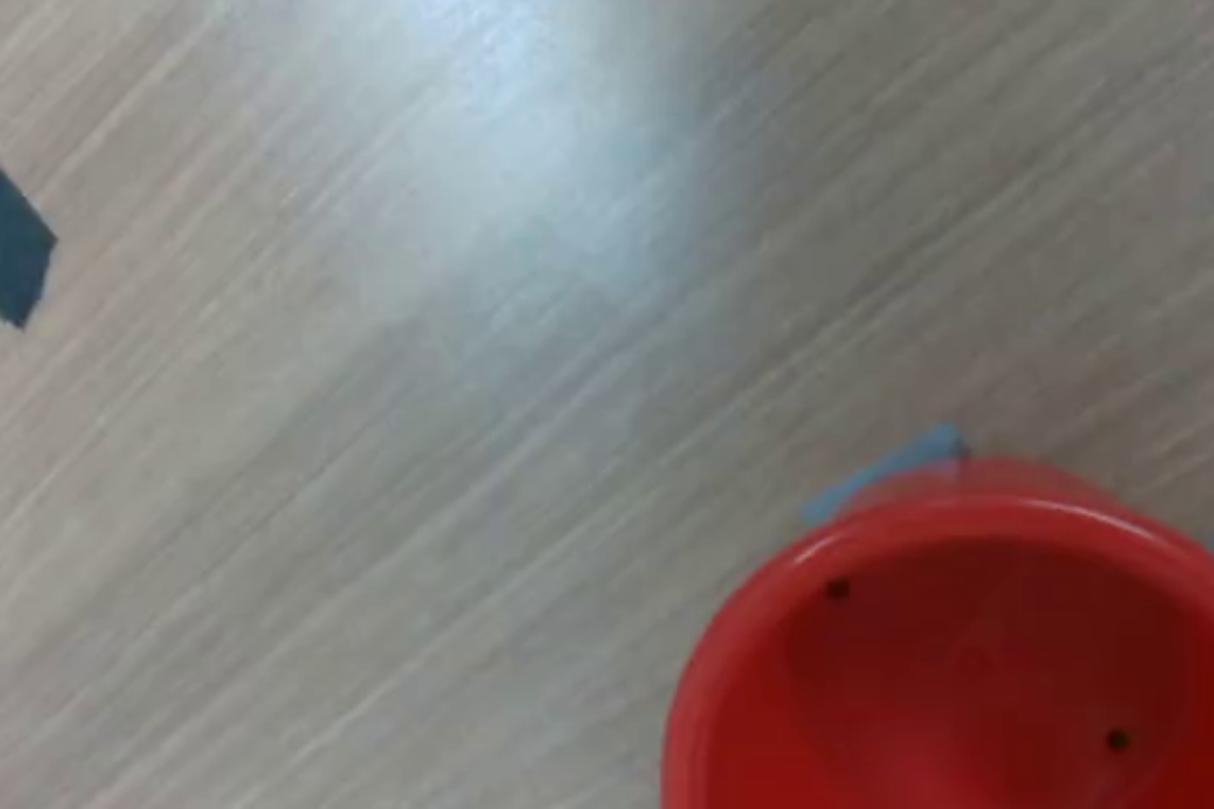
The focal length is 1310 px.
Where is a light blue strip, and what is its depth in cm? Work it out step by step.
Location: (941, 443)
Opposite edges: (802, 512), (960, 438)
Size in the image = sqrt((960 - 802)**2 + (512 - 438)**2) = 174 px
Physical size ~ 3.4 cm
Depth = focal length * physical size / size in the image = 1310 * 3.4 / 174 = 25.6 cm
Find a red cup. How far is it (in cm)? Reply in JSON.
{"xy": [995, 684], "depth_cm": 25.8}
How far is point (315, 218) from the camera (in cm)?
27.1
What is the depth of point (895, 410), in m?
0.25
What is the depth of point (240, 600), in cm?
29.6
